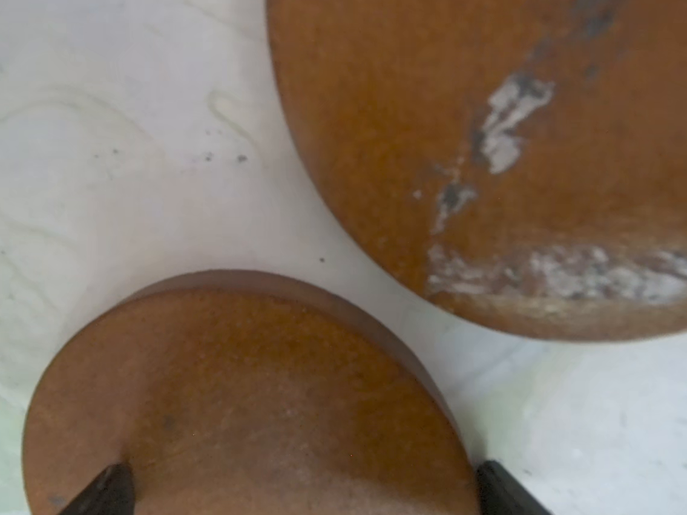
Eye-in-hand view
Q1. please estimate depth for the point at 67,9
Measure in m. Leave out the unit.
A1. 0.08

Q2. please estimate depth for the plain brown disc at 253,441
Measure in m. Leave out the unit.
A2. 0.09

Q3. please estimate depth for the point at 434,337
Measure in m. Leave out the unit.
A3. 0.09

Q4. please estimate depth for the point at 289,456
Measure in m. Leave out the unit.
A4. 0.09

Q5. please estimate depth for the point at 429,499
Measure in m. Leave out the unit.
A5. 0.09

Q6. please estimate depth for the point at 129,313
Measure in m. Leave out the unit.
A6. 0.08

